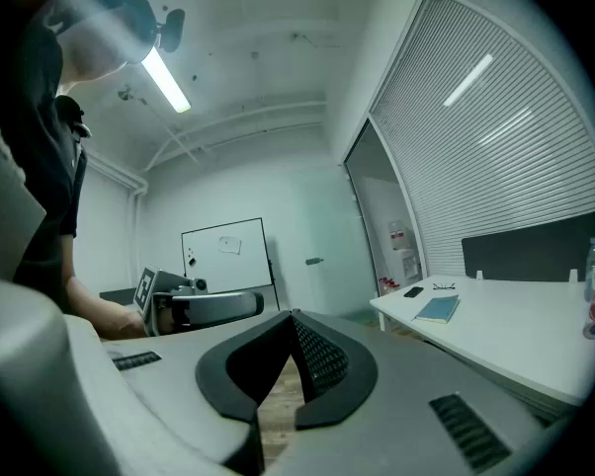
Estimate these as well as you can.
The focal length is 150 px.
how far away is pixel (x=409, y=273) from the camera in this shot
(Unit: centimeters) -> Its depth is about 191.5cm.
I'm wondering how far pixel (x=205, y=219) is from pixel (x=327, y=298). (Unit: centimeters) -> About 215.7cm apart.
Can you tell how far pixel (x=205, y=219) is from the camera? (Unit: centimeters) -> Roughly 211.9cm.
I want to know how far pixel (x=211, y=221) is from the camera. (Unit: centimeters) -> Pixel (x=211, y=221) sits about 212.0cm away.
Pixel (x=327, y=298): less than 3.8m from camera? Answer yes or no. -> yes
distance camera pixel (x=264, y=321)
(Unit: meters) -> 0.086m.
